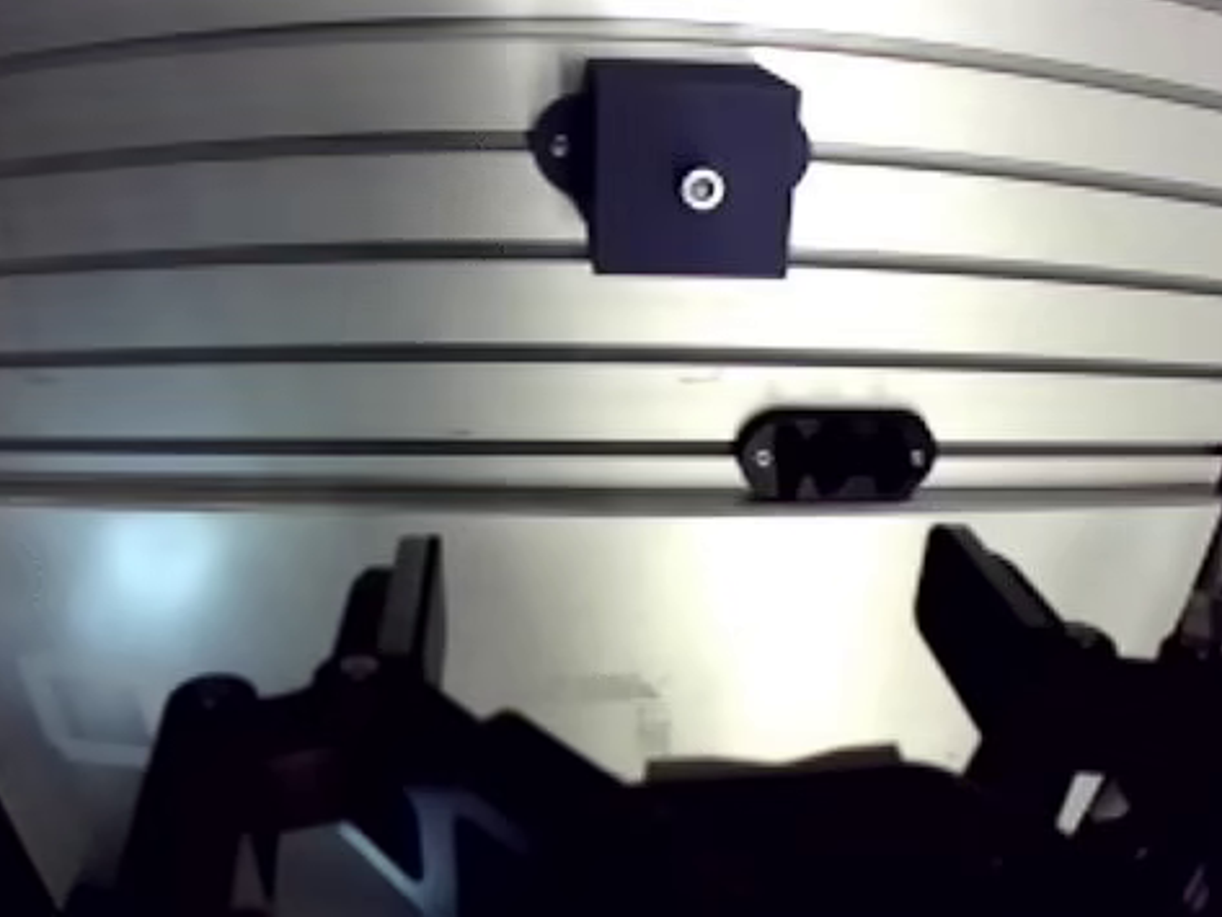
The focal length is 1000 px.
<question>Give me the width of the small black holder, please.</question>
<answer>4.5cm</answer>
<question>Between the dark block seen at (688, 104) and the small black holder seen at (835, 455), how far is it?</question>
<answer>20.5cm</answer>
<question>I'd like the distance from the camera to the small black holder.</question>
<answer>46.4cm</answer>
